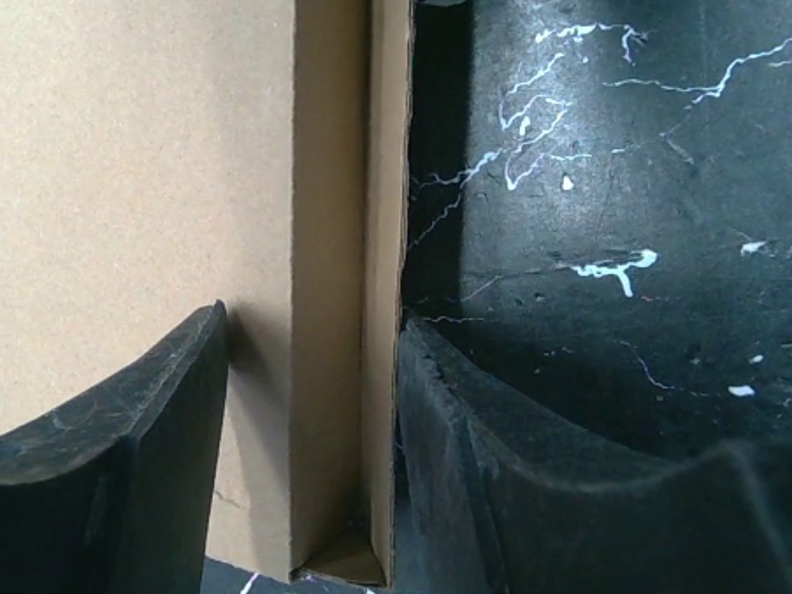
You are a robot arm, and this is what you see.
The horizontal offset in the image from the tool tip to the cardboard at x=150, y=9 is 36 millimetres to the left.
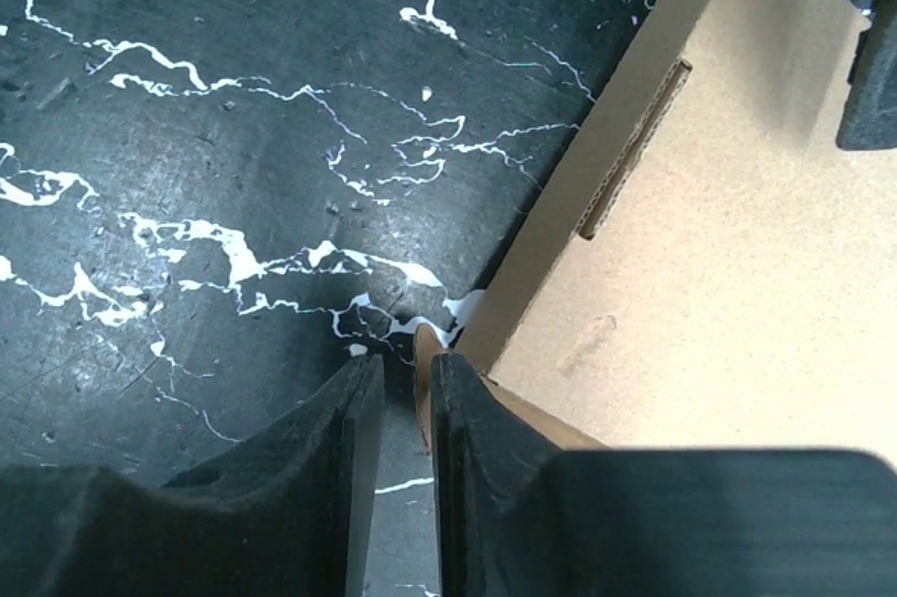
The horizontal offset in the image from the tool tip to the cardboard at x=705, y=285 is 77 millimetres to the right.
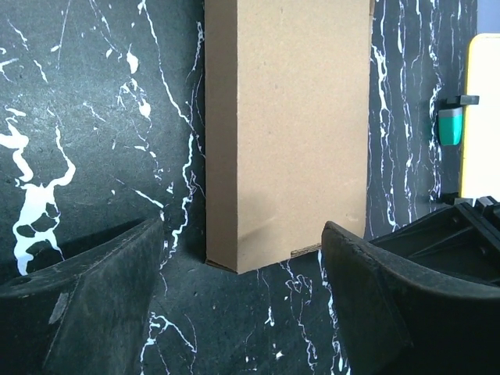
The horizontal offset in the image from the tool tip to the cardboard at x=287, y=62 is 25 millimetres to the right.
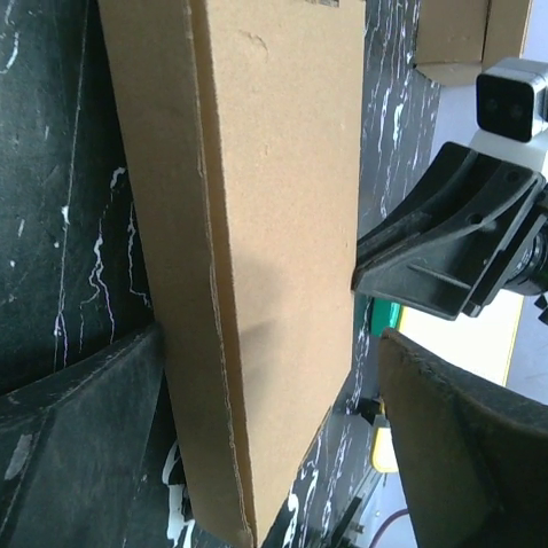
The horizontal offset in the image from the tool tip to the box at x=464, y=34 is 178 millimetres to the right.
